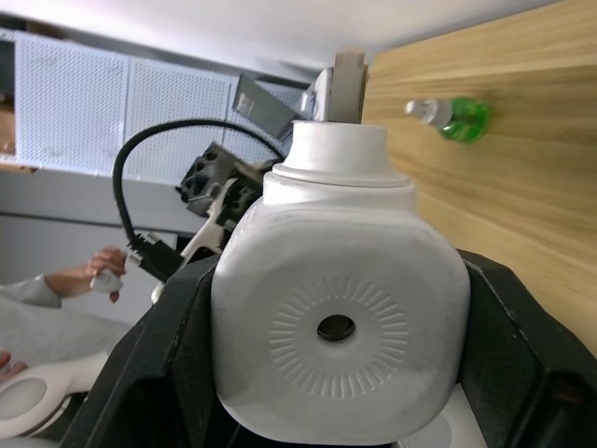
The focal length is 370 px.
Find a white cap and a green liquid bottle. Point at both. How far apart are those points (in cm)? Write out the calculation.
White cap: at (434, 112), depth ≈ 36.9 cm
Green liquid bottle: at (461, 119), depth ≈ 36.5 cm
Gap in the image plane ≈ 2.7 cm
Depth gap = 36.9 - 36.5 = 0.4 cm
Straight-line distance = √(gap in the image plane² + depth gap²) = √(2.7² + 0.4²) = 2.7 cm
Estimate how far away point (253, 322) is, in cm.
7.5
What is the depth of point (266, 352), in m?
0.078
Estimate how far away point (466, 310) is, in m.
0.077
